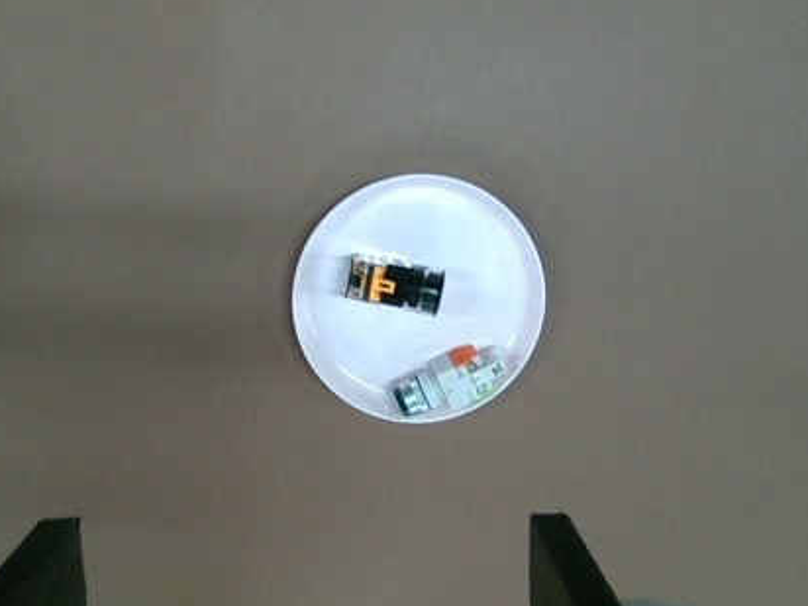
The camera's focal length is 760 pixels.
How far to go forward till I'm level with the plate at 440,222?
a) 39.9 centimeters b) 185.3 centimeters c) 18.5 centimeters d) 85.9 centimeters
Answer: a
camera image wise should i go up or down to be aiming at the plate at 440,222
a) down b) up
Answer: b
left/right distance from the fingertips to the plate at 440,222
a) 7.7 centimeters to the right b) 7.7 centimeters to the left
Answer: a
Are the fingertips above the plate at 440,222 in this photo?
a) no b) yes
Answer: a
